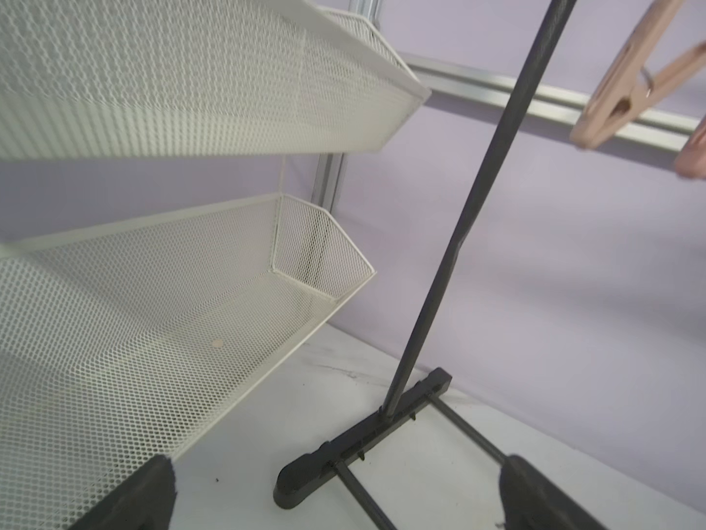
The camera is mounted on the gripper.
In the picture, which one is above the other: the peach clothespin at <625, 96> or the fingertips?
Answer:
The peach clothespin at <625, 96>.
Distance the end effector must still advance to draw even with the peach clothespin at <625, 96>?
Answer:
About 4.6 in.
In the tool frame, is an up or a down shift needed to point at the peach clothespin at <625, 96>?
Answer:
Up.
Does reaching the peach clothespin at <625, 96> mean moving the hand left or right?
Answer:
Right.
